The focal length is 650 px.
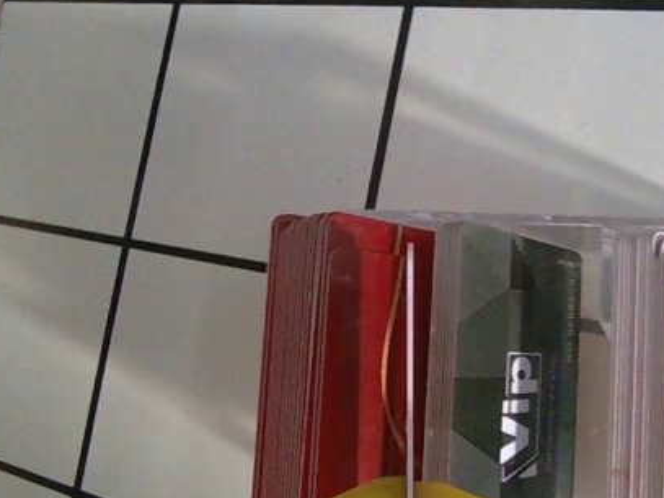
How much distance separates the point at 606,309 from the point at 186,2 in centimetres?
20.9

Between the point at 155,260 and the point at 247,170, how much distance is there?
5.1 cm

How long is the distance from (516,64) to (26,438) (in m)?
0.238

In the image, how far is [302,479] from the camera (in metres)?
0.125

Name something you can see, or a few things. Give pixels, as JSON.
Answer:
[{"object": "thin card", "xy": [410, 379]}]

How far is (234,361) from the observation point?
235mm

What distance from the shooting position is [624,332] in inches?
5.25

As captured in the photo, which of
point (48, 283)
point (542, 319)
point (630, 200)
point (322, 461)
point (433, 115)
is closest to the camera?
point (322, 461)

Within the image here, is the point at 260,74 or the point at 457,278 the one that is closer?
the point at 457,278

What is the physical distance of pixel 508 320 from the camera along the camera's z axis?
0.144 meters

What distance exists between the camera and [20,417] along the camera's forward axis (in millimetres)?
274

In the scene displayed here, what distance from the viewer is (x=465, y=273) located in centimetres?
13.7

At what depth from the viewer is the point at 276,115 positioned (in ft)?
0.795

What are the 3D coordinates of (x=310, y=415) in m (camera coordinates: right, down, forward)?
(-0.004, 0.034, 0.130)

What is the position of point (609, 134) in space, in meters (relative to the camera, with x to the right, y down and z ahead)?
(0.084, -0.035, 0.191)

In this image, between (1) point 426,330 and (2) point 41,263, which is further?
(2) point 41,263

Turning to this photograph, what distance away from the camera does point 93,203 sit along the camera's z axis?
0.273 metres

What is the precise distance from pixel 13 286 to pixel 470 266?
0.221 metres
